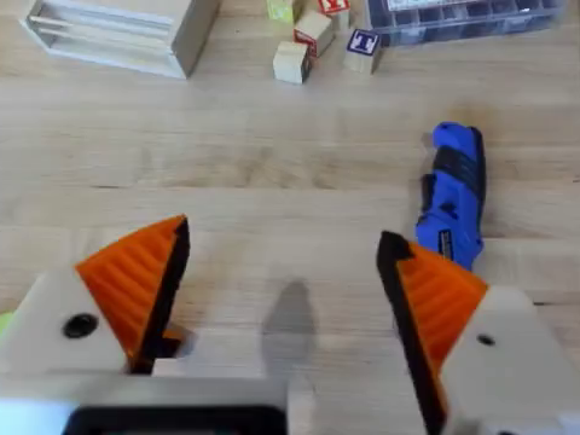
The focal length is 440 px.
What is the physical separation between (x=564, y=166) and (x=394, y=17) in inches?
8.63

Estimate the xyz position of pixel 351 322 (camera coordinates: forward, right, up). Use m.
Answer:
(0.393, 0.054, -0.092)

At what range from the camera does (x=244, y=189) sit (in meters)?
0.441

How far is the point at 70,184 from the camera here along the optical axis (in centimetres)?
45.9

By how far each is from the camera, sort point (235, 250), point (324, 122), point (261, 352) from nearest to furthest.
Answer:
point (261, 352)
point (235, 250)
point (324, 122)

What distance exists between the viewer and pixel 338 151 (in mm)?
444

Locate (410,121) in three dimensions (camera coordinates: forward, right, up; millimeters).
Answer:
(448, 121, 97)

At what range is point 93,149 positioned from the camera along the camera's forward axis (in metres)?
0.470

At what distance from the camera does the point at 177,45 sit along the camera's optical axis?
0.448 meters

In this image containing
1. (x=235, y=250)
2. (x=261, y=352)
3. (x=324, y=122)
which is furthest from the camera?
(x=324, y=122)

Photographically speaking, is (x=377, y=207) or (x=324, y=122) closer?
(x=377, y=207)

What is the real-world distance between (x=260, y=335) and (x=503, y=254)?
0.229m

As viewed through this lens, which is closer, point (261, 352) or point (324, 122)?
point (261, 352)

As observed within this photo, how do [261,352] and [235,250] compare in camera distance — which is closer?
[261,352]

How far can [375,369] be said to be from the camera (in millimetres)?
380

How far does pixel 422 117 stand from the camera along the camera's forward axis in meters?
0.448

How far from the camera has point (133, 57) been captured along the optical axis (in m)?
0.492

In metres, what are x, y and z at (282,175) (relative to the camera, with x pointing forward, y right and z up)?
(0.442, -0.008, 0.042)

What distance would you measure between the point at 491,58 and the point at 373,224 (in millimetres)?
220

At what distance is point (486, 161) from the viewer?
1.405 feet

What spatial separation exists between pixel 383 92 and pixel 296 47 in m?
0.101

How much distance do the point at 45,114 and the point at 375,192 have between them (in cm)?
37.5

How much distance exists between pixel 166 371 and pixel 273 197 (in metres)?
0.188
